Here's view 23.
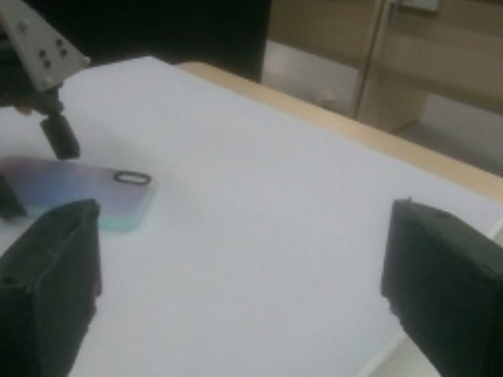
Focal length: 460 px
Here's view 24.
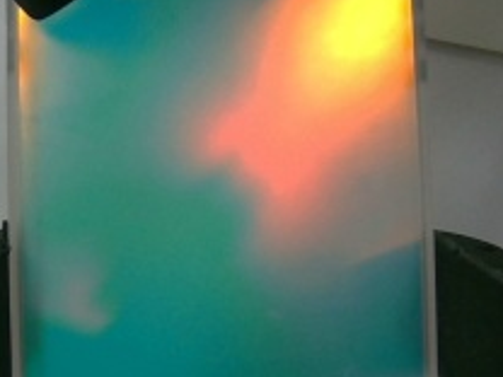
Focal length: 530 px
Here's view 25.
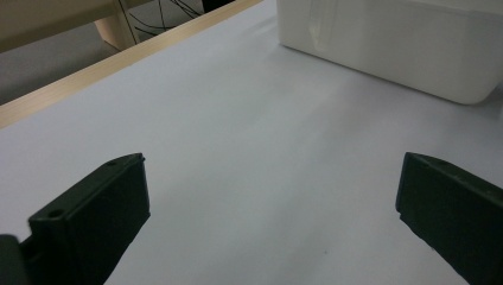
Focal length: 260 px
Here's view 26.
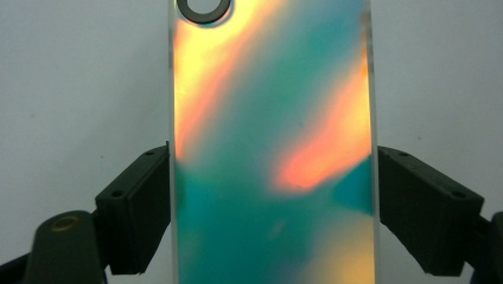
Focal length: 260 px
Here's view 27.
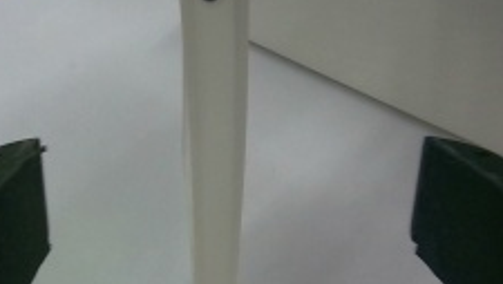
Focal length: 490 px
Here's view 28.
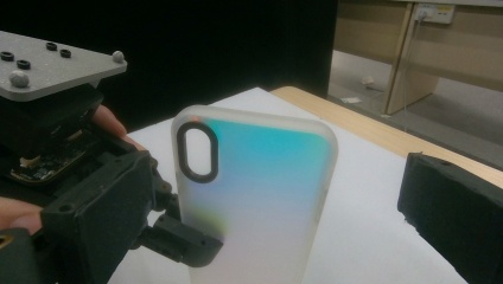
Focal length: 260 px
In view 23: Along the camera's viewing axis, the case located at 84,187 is 382 mm out.
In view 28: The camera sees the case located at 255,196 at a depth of 127 mm.
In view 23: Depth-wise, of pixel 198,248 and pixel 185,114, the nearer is pixel 198,248.
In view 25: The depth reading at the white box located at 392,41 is 282 mm.
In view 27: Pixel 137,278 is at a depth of 209 mm.
